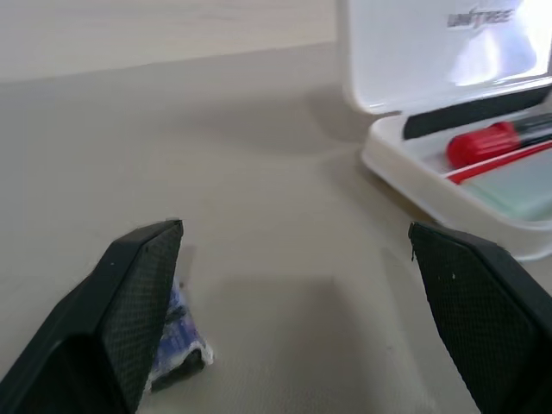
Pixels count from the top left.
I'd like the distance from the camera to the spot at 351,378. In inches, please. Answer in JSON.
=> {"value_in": 3.7}
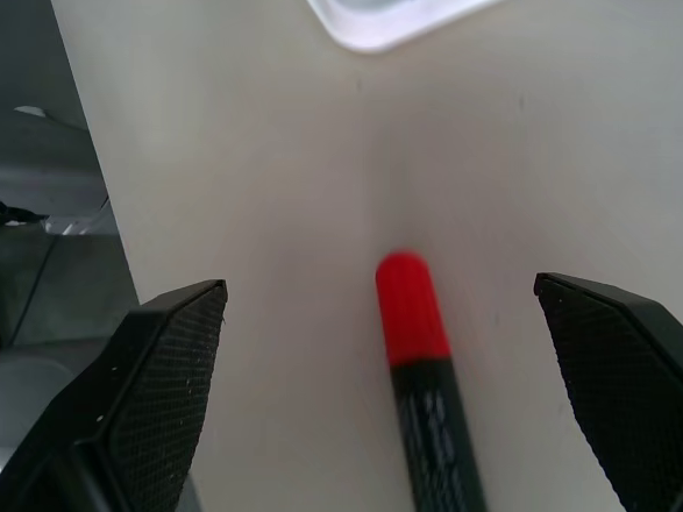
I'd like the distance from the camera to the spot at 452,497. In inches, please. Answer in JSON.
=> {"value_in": 4.6}
